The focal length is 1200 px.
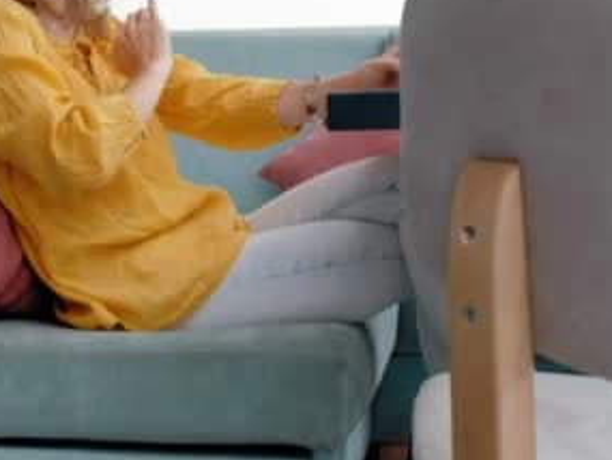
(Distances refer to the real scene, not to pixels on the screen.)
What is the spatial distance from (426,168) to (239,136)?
134cm

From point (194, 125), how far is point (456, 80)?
4.57 ft

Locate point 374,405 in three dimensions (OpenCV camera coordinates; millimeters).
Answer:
(124, 319, 2215)

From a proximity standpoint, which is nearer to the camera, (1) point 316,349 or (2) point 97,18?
(1) point 316,349

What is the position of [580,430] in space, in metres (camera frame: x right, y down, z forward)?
(0.23, 0.17, 1.04)

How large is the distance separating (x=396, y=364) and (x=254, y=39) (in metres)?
1.01

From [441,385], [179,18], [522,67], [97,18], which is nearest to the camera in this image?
[522,67]

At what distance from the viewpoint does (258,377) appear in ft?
4.83

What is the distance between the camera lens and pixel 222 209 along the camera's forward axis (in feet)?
5.87

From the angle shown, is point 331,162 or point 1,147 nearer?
point 1,147

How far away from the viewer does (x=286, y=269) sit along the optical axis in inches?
66.0

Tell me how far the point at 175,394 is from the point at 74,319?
0.23 m

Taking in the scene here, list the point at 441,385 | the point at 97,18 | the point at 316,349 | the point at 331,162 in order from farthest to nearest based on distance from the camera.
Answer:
the point at 331,162 → the point at 97,18 → the point at 316,349 → the point at 441,385

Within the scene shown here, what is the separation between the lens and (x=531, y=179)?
735 mm

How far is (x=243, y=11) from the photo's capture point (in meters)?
3.64

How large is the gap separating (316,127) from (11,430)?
1.32m

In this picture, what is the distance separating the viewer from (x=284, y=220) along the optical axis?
6.37 ft

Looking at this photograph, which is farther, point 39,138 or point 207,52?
point 207,52

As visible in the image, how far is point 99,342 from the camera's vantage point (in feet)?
5.02

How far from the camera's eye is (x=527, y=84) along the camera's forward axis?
72 centimetres

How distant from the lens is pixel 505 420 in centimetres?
74

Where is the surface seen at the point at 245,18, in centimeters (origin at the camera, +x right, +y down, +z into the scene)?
(-18, -65, 365)

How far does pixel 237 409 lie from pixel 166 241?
12.1 inches
